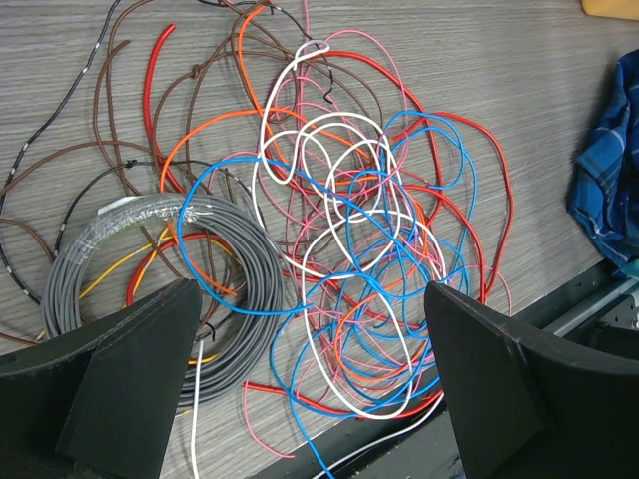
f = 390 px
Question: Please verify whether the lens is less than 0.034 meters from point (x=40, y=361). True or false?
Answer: false

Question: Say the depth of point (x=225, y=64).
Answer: 0.235 meters

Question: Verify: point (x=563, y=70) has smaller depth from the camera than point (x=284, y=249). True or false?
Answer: false

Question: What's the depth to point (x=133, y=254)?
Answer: 0.206 meters

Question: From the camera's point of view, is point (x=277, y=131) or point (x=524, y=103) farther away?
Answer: point (x=524, y=103)

